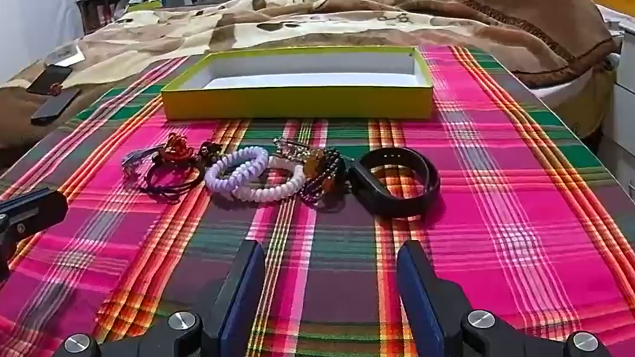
A gripper closing on the black wristband needs an opening of about 60 mm.
The distance of the brown blanket at pixel [545, 30] from the black wristband at pixel [368, 190] is about 875 mm.
Ranking the brown blanket and the black wristband by depth, the farther comes out as the brown blanket.
